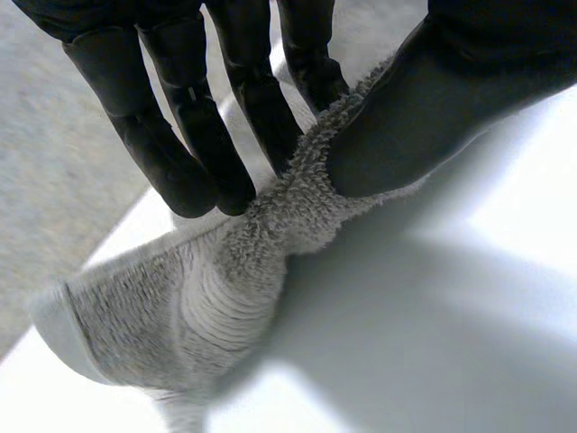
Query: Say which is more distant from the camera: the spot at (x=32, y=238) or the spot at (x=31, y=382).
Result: The spot at (x=32, y=238).
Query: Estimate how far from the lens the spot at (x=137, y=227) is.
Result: 493 millimetres.
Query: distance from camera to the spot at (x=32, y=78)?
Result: 489 millimetres.
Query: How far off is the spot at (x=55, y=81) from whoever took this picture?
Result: 504 millimetres.
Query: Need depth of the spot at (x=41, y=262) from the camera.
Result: 527 millimetres.
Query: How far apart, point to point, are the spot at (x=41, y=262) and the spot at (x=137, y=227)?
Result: 172 millimetres.
